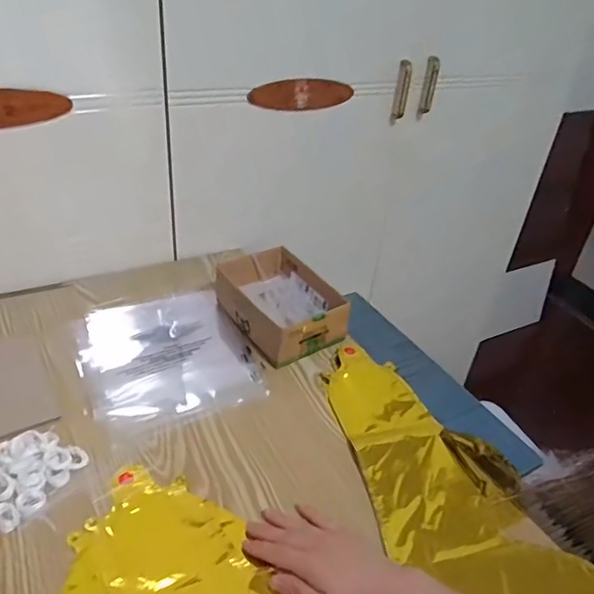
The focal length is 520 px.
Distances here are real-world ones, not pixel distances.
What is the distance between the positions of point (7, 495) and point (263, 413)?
0.29 meters

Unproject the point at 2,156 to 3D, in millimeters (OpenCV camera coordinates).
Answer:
(-427, -203, 751)

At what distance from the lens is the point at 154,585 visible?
470 millimetres

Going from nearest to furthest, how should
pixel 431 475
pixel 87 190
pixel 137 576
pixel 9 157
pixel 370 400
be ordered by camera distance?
pixel 137 576
pixel 431 475
pixel 370 400
pixel 9 157
pixel 87 190

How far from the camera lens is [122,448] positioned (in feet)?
1.94

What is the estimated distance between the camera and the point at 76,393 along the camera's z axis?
65.8 centimetres

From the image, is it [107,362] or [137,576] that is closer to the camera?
[137,576]

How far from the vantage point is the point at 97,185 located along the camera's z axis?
83.7 centimetres

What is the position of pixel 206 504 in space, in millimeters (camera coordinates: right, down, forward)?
(-93, 216, 542)

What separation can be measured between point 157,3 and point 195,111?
0.509 feet

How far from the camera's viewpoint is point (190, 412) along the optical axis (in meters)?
0.65

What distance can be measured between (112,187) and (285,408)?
0.47 meters

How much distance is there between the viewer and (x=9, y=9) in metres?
0.66

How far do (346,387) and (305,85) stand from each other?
1.676 ft

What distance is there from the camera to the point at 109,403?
0.64 m

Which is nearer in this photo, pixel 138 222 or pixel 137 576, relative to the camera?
pixel 137 576

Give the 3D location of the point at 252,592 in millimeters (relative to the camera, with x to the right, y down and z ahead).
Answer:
(-40, 270, 478)

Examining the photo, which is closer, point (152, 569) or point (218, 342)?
point (152, 569)

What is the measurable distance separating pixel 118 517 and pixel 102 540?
25 millimetres

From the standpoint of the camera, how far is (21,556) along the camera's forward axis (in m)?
0.48

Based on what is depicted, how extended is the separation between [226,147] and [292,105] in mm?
136

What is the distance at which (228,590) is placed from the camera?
47.7cm

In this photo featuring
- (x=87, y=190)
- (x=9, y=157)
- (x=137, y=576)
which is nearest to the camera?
(x=137, y=576)
